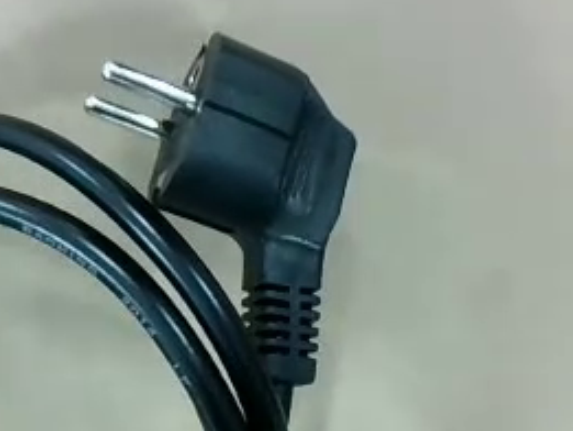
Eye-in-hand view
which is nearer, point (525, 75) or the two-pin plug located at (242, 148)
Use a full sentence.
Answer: Out of point (525, 75) and the two-pin plug located at (242, 148), closest to the camera is the two-pin plug located at (242, 148).
